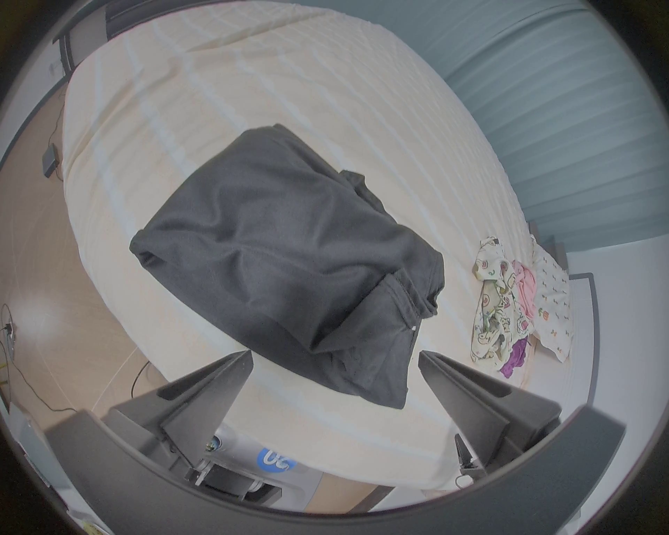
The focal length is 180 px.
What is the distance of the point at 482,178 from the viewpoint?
0.46 meters

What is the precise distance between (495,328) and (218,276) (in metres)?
0.45

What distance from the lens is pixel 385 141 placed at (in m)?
0.25

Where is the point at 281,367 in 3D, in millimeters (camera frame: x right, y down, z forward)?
(-49, 93, 151)

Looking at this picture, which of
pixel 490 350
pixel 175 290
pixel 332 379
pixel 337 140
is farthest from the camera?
pixel 490 350

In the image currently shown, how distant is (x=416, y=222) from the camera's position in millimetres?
255

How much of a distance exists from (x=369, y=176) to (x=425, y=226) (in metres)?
0.12

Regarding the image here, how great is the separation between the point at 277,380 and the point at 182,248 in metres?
0.14

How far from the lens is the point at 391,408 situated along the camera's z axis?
20.3cm

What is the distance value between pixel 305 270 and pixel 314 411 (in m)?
0.15

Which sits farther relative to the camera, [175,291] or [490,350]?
[490,350]

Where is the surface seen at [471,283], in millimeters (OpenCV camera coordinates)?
(283, 33, 315)

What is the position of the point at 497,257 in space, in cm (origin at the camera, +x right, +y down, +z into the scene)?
(35.3, -2.3, 30.8)

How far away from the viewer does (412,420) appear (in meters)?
0.22

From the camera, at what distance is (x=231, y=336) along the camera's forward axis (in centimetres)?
13.5

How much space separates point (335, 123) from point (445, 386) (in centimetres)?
30.2

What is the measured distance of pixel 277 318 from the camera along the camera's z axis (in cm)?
14.6

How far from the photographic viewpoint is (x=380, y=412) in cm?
19.4

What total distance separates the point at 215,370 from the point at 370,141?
0.31m

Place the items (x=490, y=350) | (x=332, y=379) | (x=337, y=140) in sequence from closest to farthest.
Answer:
(x=332, y=379), (x=337, y=140), (x=490, y=350)

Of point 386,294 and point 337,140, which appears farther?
point 337,140

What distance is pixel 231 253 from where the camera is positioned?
0.14m

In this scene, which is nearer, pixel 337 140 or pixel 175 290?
pixel 175 290
